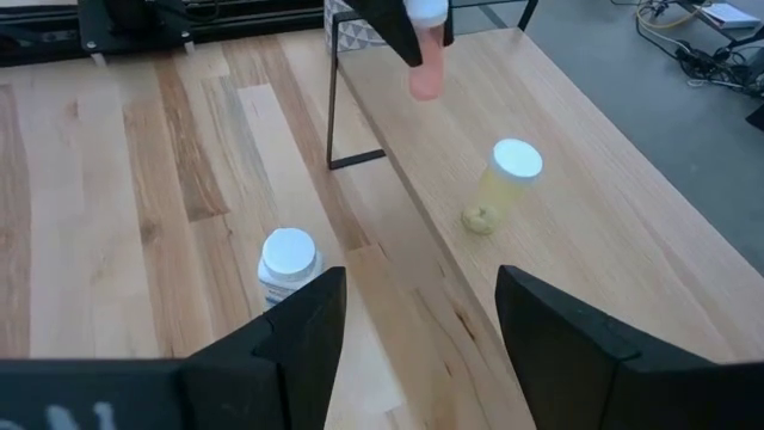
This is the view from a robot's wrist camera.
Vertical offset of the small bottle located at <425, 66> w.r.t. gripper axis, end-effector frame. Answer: The small bottle located at <425, 66> is 2.4 inches up.
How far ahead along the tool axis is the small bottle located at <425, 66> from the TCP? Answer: Approximately 7.2 inches.
